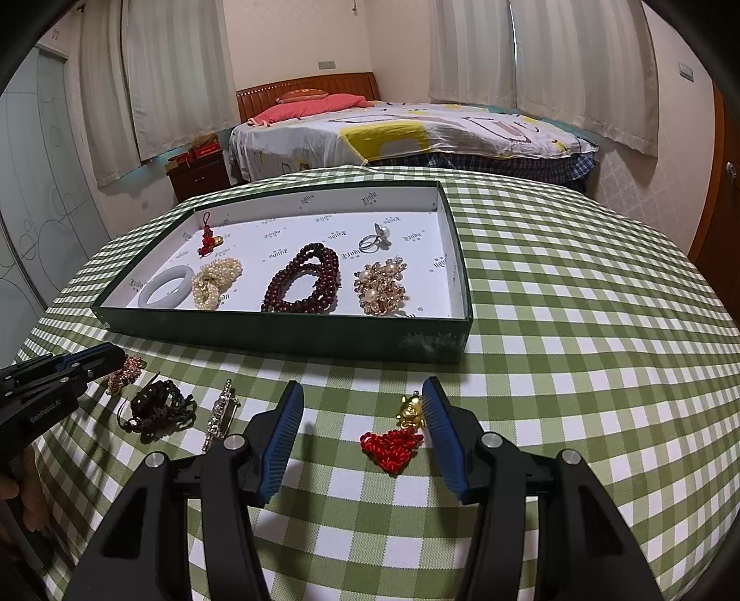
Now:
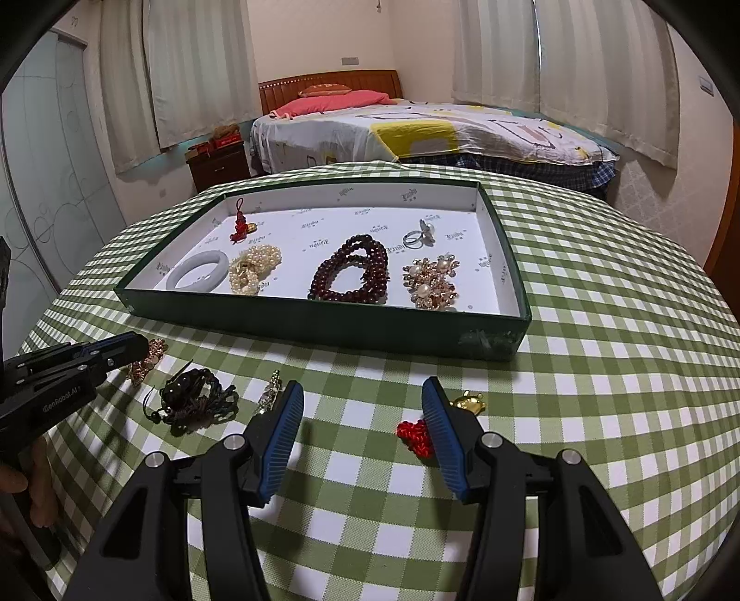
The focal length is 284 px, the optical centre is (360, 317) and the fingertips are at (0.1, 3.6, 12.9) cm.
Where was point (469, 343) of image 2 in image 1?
[410, 347]
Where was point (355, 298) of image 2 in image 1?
[303, 307]
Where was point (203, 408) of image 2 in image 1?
[165, 417]
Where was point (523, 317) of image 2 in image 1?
[464, 318]
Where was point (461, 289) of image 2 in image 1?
[412, 291]
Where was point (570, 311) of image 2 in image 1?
[531, 307]
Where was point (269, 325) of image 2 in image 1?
[227, 337]
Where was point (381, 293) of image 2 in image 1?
[329, 301]
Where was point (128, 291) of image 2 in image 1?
[103, 309]
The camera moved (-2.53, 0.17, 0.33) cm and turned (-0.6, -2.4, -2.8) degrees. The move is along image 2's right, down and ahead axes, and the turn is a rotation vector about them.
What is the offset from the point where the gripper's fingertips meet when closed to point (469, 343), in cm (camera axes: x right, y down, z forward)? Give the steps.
In image 1: (410, 347)
Lens distortion: too large to triangulate
Depth by eye: about 13.8 cm
Right of the camera: about 5.6 cm
Down from the camera: about 1.4 cm
From the fingertips = (right, down, depth) - fingertips = (5.6, 1.4, 13.8) - (0.1, 3.6, 12.9) = (5.5, -2.2, 0.9) cm
Would closing now pinch that exact spot? no
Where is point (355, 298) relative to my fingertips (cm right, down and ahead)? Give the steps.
In image 1: (303, 307)
Lens distortion: small
Without the rotation = (303, 307) rotated by (0.6, 2.4, 2.8) degrees = (316, 302)
Disparity in x = 316 - 355 = -39 px
Pixels from centre = 316 - 360 = -44 px
Depth = (focal length * move right - pixels from centre * move ahead) / disparity = (284 * (-2.53) - (-44) * 0.33) / (-39) = (-718.52 - (-14.52)) / (-39) = -704 / (-39) = 18.1 cm
Right of the camera = (x - centre x) * depth / focal length = (355 - 360) * 18.1 / 284 = -0.3 cm
Down from the camera = (y - centre y) * depth / focal length = (298 - 317) * 18.1 / 284 = -1.2 cm
From the fingertips = (right, down, depth) - fingertips = (-0.3, -1.2, 18.1) - (0.1, 3.6, 12.9) = (-0.4, -4.8, 5.2) cm
Would closing now pinch that exact spot? no
